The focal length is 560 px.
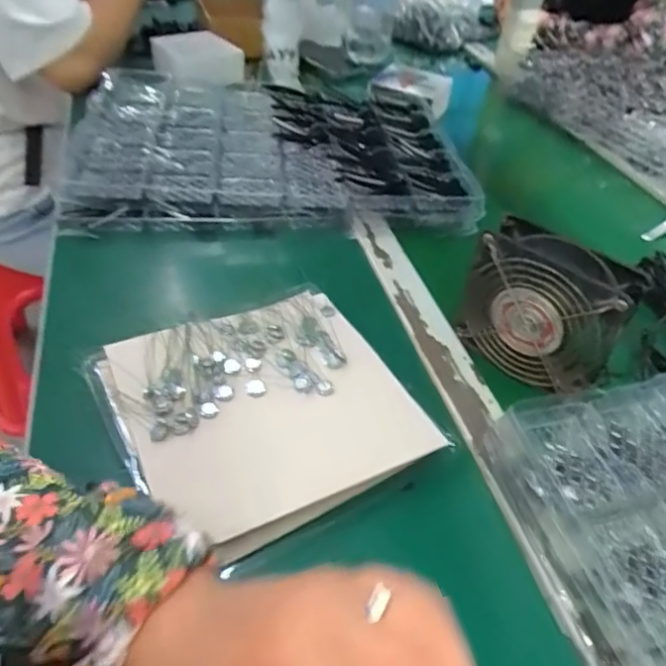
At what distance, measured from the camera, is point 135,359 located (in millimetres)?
422

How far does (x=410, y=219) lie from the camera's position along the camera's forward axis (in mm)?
622

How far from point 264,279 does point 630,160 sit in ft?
1.926

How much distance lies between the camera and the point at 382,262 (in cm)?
58.1

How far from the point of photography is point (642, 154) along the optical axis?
824mm

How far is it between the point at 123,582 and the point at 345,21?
52.90 inches

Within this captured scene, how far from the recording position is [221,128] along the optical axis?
0.733 metres

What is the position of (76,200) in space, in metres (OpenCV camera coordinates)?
(-0.257, -0.133, 0.561)

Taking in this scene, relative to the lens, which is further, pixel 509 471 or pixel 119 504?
pixel 509 471

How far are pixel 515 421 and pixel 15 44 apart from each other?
0.810m

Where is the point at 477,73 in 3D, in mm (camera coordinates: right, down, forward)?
(326, -586, 1262)

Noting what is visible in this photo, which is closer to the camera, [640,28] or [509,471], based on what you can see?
[509,471]

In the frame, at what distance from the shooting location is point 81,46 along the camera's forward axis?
772 mm

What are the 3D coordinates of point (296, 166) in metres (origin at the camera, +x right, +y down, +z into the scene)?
(-0.044, -0.202, 0.680)

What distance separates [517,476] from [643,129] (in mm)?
702

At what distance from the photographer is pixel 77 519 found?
25.8 cm

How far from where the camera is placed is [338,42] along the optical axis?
4.376 feet

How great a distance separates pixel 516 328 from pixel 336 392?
0.527 ft

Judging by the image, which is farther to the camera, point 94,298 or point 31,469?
point 94,298

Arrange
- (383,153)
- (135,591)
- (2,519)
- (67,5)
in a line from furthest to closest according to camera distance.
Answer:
(67,5) → (383,153) → (2,519) → (135,591)

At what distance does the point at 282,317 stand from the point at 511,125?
0.852 meters

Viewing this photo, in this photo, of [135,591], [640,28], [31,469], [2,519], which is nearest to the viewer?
[135,591]

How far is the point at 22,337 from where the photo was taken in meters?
1.236
